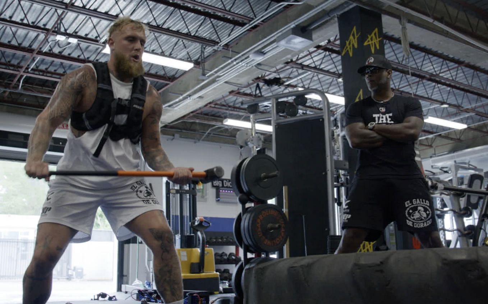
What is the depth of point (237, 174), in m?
3.014
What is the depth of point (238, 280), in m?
3.076
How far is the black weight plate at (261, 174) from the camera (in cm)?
298.8
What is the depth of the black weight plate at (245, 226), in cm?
289.6
